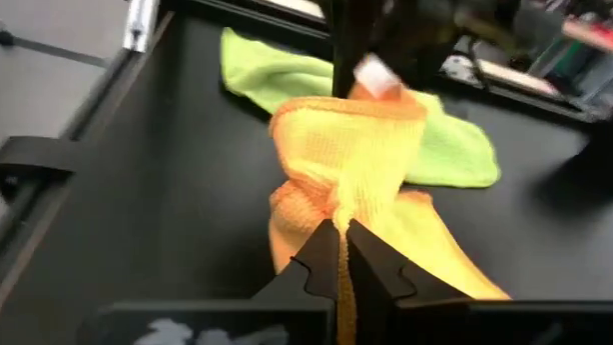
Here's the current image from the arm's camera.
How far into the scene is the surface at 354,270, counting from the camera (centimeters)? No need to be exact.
8 cm.
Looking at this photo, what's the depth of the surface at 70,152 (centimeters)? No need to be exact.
The camera is 21 cm from the surface at 70,152.
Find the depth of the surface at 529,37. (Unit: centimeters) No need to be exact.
That's 18 cm.
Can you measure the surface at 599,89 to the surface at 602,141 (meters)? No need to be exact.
approx 3.08 m
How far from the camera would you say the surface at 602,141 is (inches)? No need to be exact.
17 in.
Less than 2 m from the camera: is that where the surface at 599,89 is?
no
